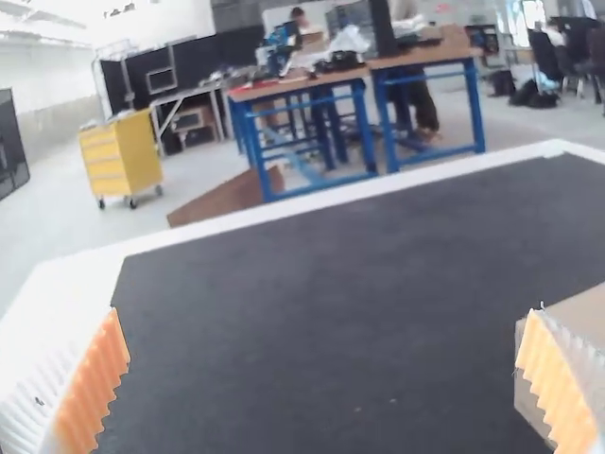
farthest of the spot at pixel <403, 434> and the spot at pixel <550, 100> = The spot at pixel <550, 100>.
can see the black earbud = No.
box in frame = Yes.
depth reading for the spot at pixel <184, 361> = 0.55 m.
